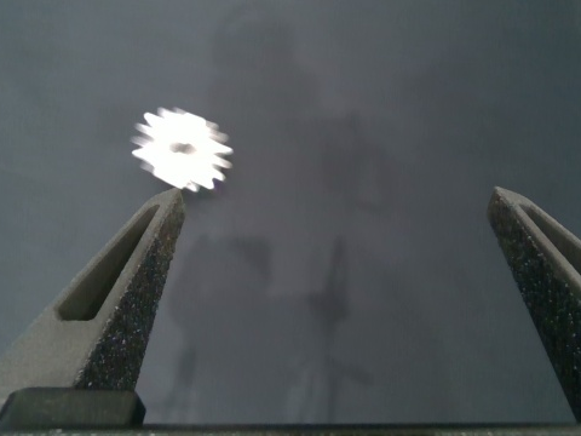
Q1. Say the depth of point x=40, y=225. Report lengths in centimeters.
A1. About 27.1 cm.

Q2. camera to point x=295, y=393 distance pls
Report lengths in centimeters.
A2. Maybe 29.4 cm.

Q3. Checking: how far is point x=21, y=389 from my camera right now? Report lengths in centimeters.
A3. I'd estimate 6.3 cm.

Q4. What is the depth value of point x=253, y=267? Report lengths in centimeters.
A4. Roughly 29.4 cm.

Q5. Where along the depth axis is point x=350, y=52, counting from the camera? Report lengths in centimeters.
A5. Somewhere near 31.4 cm.

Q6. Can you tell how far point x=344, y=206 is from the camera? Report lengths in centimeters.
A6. About 30.7 cm from the camera.

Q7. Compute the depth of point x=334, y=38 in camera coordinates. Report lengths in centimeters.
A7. Around 31.3 cm.

